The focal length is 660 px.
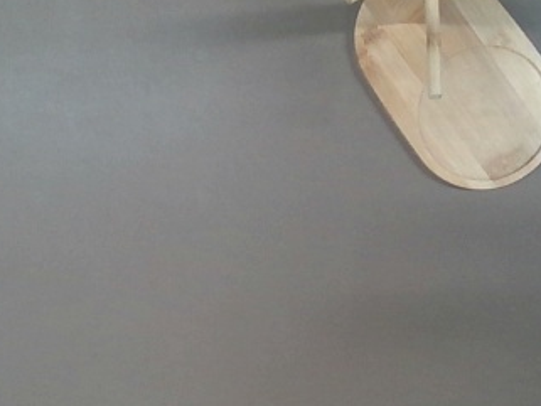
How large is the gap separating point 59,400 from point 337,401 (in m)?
0.278

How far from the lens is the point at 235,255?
2.048ft

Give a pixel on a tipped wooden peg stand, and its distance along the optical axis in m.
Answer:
(460,66), 0.599 m

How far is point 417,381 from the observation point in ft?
2.064

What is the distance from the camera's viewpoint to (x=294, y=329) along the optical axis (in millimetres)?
628

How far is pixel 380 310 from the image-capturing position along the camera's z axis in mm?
625

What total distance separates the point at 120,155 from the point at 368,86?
24.0cm

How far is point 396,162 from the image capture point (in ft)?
2.015

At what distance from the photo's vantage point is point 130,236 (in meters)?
0.625

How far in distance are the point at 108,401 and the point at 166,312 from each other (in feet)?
0.361

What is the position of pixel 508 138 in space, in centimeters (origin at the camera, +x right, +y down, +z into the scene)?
(21.5, -5.7, 60.2)

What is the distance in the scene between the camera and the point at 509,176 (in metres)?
0.604

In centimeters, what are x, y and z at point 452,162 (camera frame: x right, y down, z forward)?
(16.6, -3.6, 60.5)

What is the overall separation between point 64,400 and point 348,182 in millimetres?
354

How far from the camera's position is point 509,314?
2.041 feet
